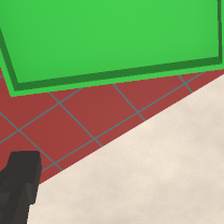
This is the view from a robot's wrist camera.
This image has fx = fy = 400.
quick q: the spot at pixel (109, 54) under 100 millimeters from the cam? (Y/N)

N

Is the spot at pixel (34, 141) set back farther from the camera than the spot at pixel (206, 45)? (Y/N)

Y

How much distance separates the camera from the spot at pixel (187, 197) in mm?

approx. 299 millimeters

Kindly provide the distance between the spot at pixel (187, 197) and the spot at pixel (34, 141). I need it in mm.

approx. 120 millimeters

Quick sanity check: the spot at pixel (220, 220) more than 580 millimeters out from the camera? (Y/N)

N

In this photo, does the spot at pixel (169, 186) lie less than 500 millimeters from the point the shot was taken from? (Y/N)

Y

Tell me the distance between the spot at pixel (206, 45) and the spot at pixel (109, 54). I need it in mm.

approx. 56 millimeters

How far does the camera sit from the spot at pixel (114, 155) in mm?

approx. 278 millimeters

